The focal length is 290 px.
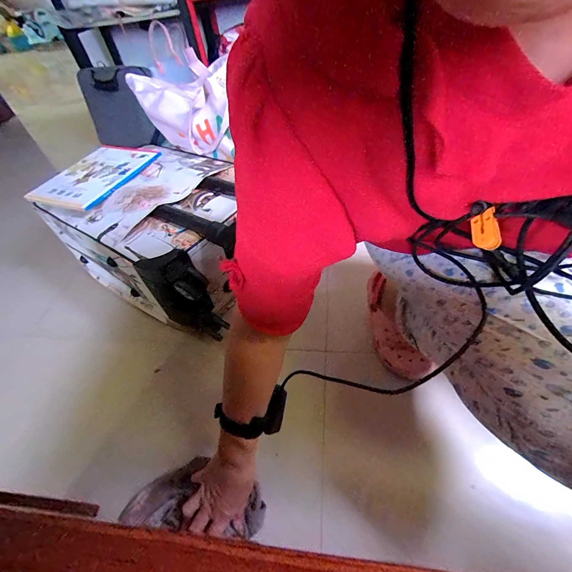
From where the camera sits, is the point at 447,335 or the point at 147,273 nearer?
the point at 447,335

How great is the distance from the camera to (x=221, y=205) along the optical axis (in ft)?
2.174

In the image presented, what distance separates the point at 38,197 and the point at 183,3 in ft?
3.453

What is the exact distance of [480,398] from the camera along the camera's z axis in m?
0.342

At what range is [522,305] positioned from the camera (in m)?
0.310

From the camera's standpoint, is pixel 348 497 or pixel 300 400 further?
pixel 300 400

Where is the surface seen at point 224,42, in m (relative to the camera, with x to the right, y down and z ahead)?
(-0.270, -1.069, 1.289)

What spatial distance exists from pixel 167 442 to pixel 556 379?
2.096 feet

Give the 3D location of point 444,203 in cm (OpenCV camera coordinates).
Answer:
(14.5, -7.6, 26.9)

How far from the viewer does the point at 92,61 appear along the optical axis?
53.93 inches

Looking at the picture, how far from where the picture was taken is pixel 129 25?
1.265m

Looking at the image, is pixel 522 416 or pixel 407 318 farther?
pixel 407 318

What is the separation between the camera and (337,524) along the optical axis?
0.458 meters

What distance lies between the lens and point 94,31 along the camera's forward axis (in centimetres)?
136.0

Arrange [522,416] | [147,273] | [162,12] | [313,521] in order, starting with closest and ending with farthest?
[522,416]
[313,521]
[147,273]
[162,12]

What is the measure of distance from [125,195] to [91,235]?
0.413 ft

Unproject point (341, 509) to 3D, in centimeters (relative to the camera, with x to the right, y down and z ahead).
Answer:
(8.9, 35.9, 47.0)

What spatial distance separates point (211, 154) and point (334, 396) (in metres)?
0.716

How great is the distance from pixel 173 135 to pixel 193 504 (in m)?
0.931

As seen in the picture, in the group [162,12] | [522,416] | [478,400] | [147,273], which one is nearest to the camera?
[522,416]

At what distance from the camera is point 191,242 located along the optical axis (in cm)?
59.1

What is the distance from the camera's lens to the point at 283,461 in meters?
0.524

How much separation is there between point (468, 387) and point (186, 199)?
0.658m
